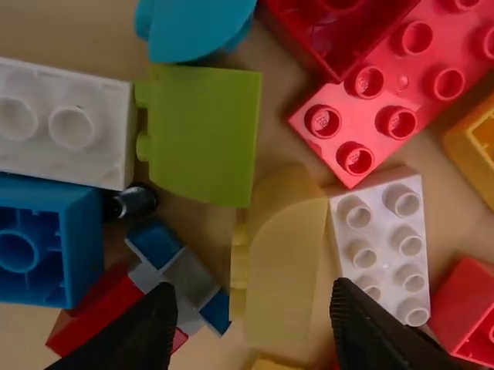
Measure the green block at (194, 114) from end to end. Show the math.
Actual span ≈ 3.2 cm
Edges: (188, 197), (199, 67)
Apparent span = √((199 - 188)² + (197 - 67)²) = 130 px
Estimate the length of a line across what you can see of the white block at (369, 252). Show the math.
Actual span ≈ 3.0 cm
Edges: (339, 255), (425, 249)
Apparent span = √((425 - 339)² + (255 - 249)²) = 86 px
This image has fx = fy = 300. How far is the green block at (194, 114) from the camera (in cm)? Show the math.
Depth = focal length × actual span / apparent span = 300 × 3.2 / 130 = 7.4 cm
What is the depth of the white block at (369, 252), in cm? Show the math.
Depth = focal length × actual span / apparent span = 300 × 3.0 / 86 = 10.5 cm
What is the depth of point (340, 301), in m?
0.087
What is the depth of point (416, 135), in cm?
10.4
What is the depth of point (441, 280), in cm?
12.6
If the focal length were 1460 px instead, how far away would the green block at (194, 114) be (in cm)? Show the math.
Depth = focal length × actual span / apparent span = 1460 × 3.2 / 130 = 35.9 cm
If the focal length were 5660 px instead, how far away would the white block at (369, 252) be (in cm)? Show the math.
Depth = focal length × actual span / apparent span = 5660 × 3.0 / 86 = 197.4 cm
